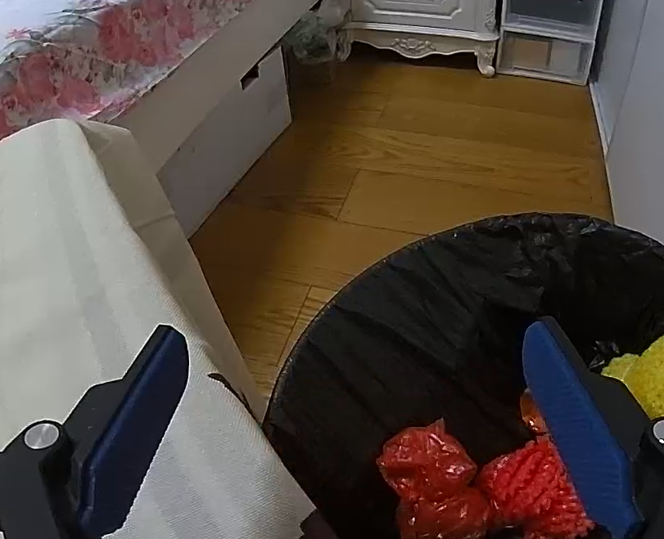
The actual distance between pixel (125, 80) and pixel (10, 81) is close to 8.3 inches.
The camera is separated from pixel (628, 495) by 2.5 inches.
In this photo, of pixel (10, 81) and pixel (166, 105), the one closer to the camera is pixel (10, 81).
The distance from the camera to pixel (210, 225) is 44.4 inches.
The z-distance from the camera to pixel (539, 8) is 51.0 inches.
Of pixel (125, 80) and pixel (426, 174), nearest the camera position is pixel (125, 80).
